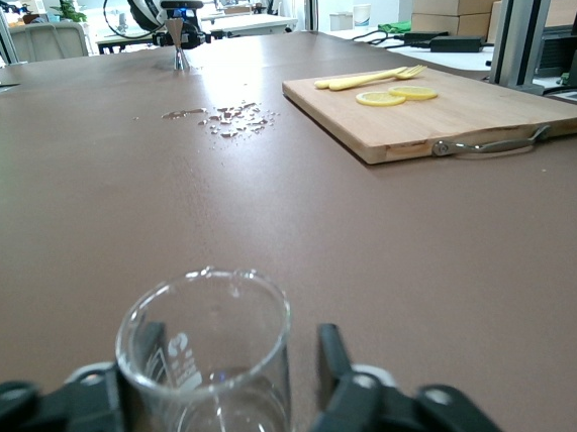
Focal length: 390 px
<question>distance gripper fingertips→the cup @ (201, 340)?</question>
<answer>About 0.7 in straight-line.</answer>
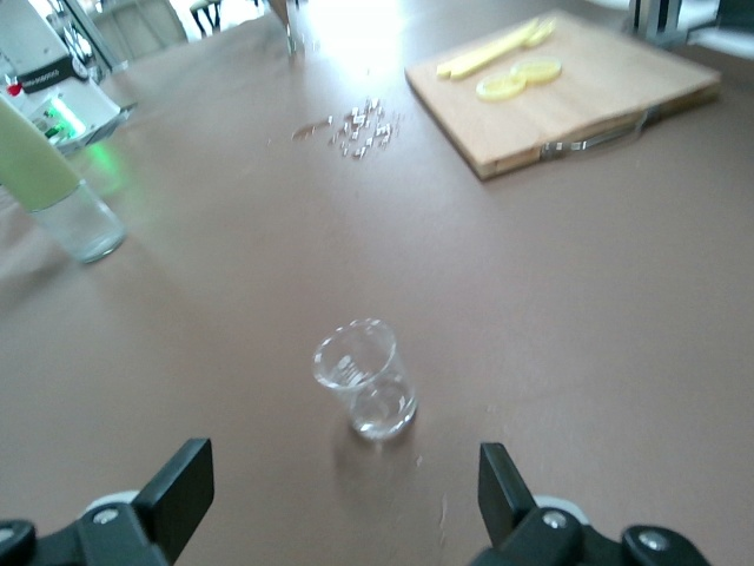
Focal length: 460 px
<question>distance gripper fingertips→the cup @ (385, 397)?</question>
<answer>About 4.4 in straight-line.</answer>
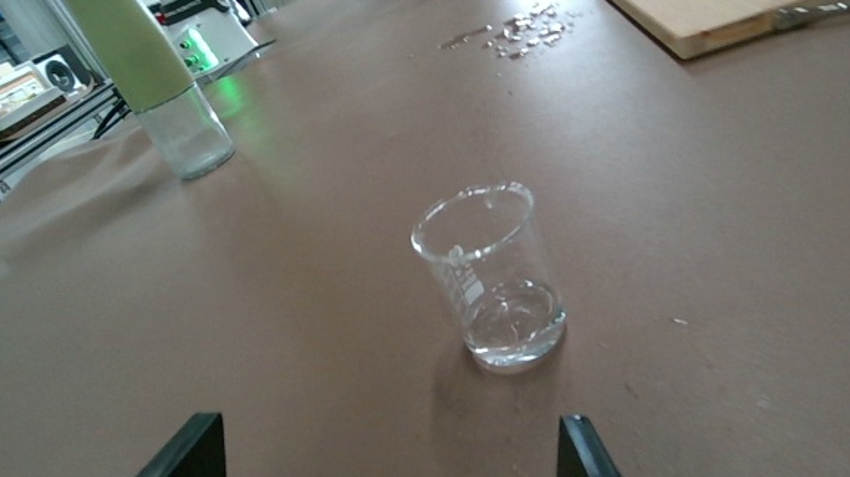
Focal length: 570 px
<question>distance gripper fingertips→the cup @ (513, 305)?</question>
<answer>About 3.1 in straight-line.</answer>
